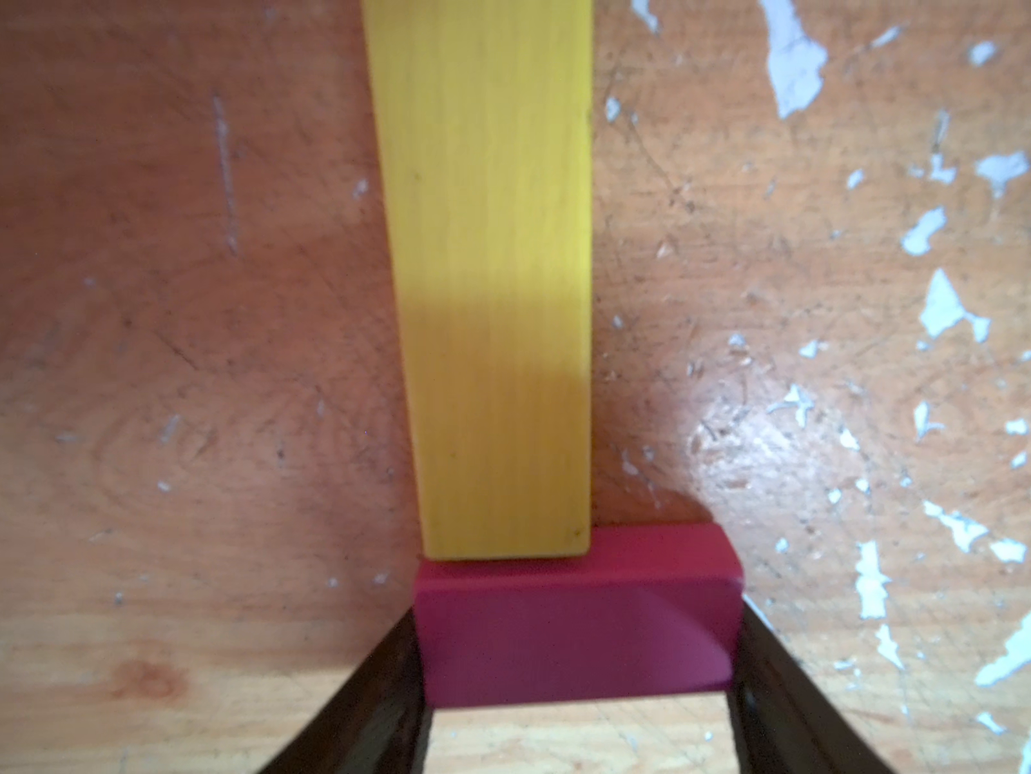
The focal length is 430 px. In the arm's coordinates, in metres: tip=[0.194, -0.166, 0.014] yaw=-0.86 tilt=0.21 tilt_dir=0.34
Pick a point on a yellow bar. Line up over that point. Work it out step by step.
Yellow bar: at (493, 267)
Where the gripper would land: (577, 620)
Offset right in the image ~ -0.013 m
Offset up in the image ~ 0.072 m
Image right, in the arm's axes = (cos(yaw), sin(yaw)) = (cos(-0.86), sin(-0.86)) = (0.652, -0.758)
Image up, in the arm's axes = (-sin(yaw), cos(yaw)) = (0.758, 0.652)
Move = offset right * image right + offset up * image up = -0.013 * (0.652, -0.758) + 0.072 * (0.758, 0.652) = (0.046, 0.057) m
Goal = tip + move = (0.194, -0.166) + (0.046, 0.057) = (0.240, -0.109) m
Length of the move = sqrt(0.046**2 + 0.057**2) = 0.073 m
Already lined up (within 0.02 m)? 0.073 >= 0.02, so no
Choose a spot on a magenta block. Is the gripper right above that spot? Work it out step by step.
Magenta block: at (573, 622)
Where the gripper would land: (577, 620)
Offset right in the image ~ -0.002 m
Offset up in the image ~ 0.013 m
Image right, in the arm's axes = (cos(yaw), sin(yaw)) = (cos(-0.86), sin(-0.86)) = (0.652, -0.758)
Image up, in the arm's axes = (-sin(yaw), cos(yaw)) = (0.758, 0.652)
Move = offset right * image right + offset up * image up = -0.002 * (0.652, -0.758) + 0.013 * (0.758, 0.652) = (0.009, 0.010) m
Goal = tip + move = (0.194, -0.166) + (0.009, 0.010) = (0.203, -0.156) m
Length of the move = sqrt(0.009**2 + 0.010**2) = 0.013 m
Lined up (within 0.02 m)? 0.013 < 0.02, so yes
